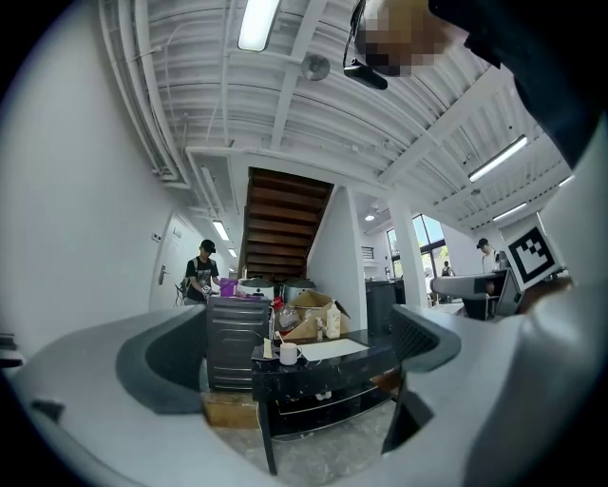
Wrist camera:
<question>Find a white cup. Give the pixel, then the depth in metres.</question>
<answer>(288, 353), 0.58 metres</answer>
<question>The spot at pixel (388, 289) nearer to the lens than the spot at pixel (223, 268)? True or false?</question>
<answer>true</answer>
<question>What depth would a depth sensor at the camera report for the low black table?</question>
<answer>approx. 0.54 metres</answer>
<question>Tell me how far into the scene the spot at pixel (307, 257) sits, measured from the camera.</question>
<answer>approx. 2.98 metres</answer>
